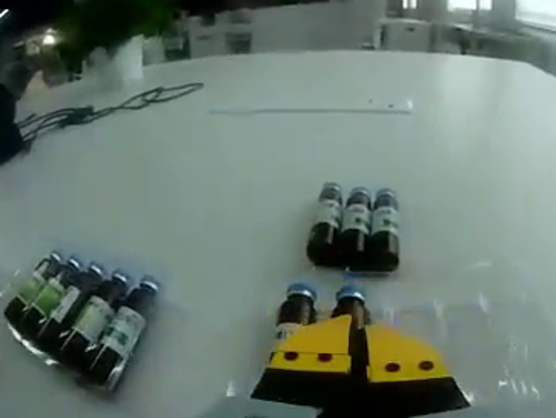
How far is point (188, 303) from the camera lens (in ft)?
0.590

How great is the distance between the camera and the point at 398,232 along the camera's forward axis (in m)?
0.202

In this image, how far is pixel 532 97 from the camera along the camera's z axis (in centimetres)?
41.1

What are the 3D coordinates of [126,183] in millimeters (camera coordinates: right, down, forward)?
(-162, -21, 317)

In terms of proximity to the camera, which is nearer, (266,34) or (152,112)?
(152,112)

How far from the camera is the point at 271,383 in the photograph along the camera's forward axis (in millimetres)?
79

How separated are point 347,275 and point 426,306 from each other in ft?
0.157

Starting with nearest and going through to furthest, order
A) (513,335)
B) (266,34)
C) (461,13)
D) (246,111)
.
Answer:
1. (513,335)
2. (246,111)
3. (266,34)
4. (461,13)

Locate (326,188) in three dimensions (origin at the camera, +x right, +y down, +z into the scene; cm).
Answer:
(3.5, -1.5, 23.1)

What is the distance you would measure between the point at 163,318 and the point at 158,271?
41 mm

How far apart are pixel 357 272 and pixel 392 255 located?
0.023 m

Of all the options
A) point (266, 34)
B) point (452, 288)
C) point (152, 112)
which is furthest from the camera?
point (266, 34)

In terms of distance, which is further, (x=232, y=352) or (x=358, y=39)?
(x=358, y=39)

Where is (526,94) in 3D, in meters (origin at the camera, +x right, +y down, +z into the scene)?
(0.433, -0.199, 0.426)

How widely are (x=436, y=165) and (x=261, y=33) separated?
4.483 ft

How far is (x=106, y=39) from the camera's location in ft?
2.278

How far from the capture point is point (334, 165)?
0.957 feet

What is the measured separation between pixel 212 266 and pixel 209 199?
8.2 cm

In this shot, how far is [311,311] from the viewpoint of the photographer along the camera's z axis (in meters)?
0.140

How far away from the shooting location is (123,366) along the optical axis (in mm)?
133

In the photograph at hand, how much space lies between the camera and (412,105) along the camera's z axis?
0.409m

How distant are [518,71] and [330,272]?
0.779 meters
